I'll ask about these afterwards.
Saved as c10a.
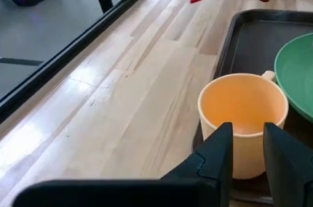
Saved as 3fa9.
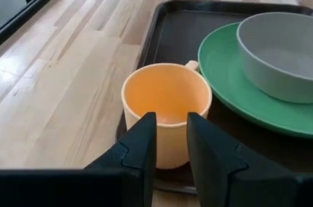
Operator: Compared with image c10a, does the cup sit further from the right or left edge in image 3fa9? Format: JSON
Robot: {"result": "right"}
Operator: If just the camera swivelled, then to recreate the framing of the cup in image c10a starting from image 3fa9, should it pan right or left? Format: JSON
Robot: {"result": "left"}
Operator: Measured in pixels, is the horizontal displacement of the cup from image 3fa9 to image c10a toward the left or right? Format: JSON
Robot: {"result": "right"}
